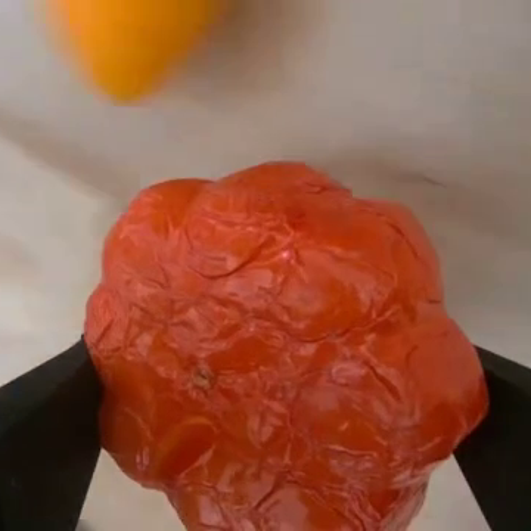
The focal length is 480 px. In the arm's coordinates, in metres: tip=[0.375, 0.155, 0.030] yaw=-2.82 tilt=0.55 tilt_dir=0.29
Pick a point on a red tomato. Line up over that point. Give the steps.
Red tomato: at (278, 347)
Where the gripper would land: (275, 351)
Gap right in the image ≈ 0.012 m
Gap up in the image ≈ 0.016 m
Image right, in the arm's axes = (cos(yaw), sin(yaw)) = (cos(-2.82), sin(-2.82)) = (-0.949, -0.316)
Image up, in the arm's axes = (-sin(yaw), cos(yaw)) = (0.316, -0.949)
Move = gap right * image right + gap up * image up = 0.012 * (-0.949, -0.316) + 0.016 * (0.316, -0.949) = (-0.006, -0.019) m
Target = tip + move = (0.375, 0.155) + (-0.006, -0.019) = (0.369, 0.136) m
Length of the move = sqrt((-0.006)^2 + (-0.019)^2) = 0.01992 m
Lined up before the move (within 0.02 m)? 0.01992 < 0.02, so yes
